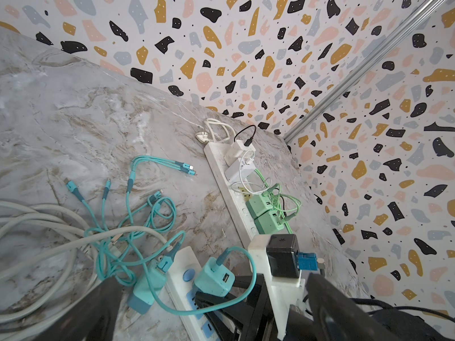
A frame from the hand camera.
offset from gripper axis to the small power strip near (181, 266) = 0.048 m to the left, then 0.145 m down
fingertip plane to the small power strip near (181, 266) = 0.130 m
